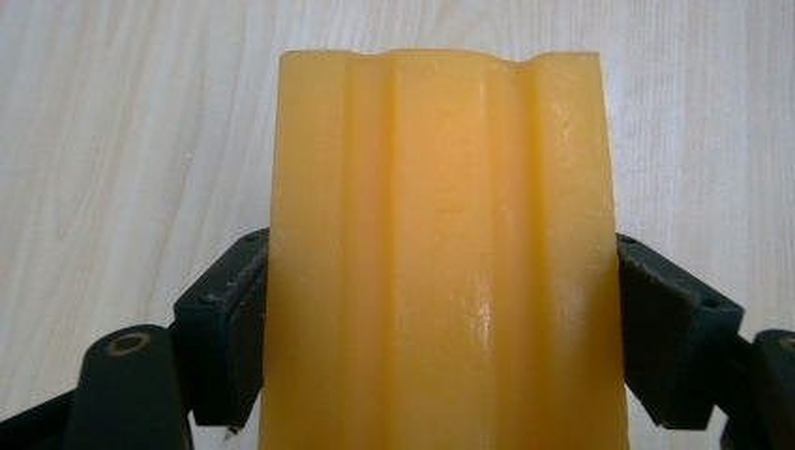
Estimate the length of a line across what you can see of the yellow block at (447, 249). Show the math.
Real size ~ 6.6 cm
Endpoints: (269, 249), (615, 249)
Size in the image = 615 - 269 = 346 px
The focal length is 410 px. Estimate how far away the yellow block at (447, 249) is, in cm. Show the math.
Distance = focal length * real size / size in the image = 410 * 6.6 / 346 = 7.8 cm
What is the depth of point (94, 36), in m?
0.209
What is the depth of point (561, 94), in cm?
8.1
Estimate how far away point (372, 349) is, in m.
0.074
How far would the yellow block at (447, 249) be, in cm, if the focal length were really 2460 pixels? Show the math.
Distance = focal length * real size / size in the image = 2460 * 6.6 / 346 = 46.9 cm
